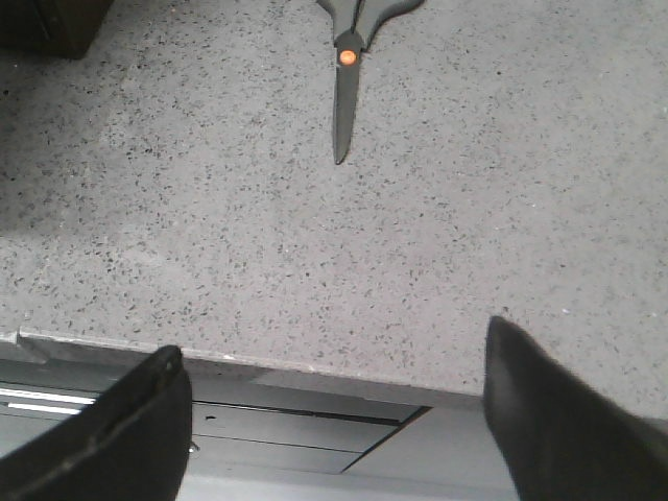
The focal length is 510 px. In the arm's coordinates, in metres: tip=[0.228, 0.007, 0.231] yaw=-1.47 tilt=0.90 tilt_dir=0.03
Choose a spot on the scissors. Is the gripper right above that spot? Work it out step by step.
Scissors: at (347, 64)
Going straight down, the gripper lands at: (319, 458)
Error right in the picture ≈ 0.018 m
Error up in the picture ≈ 0.234 m
Picture right, in the arm's axes = (cos(yaw), sin(yaw)) = (cos(-1.47), sin(-1.47)) = (0.101, -0.995)
Picture up, in the arm's axes = (-sin(yaw), cos(yaw)) = (0.995, 0.101)
Move = error right * picture right + error up * picture up = 0.018 * (0.101, -0.995) + 0.234 * (0.995, 0.101) = (0.235, 0.006) m
Target = tip + move = (0.228, 0.007) + (0.235, 0.006) = (0.463, 0.013) m
Distance to move = sqrt(0.235^2 + 0.006^2) = 0.235 m
Lined up (within 0.02 m)? 0.235 >= 0.02, so no
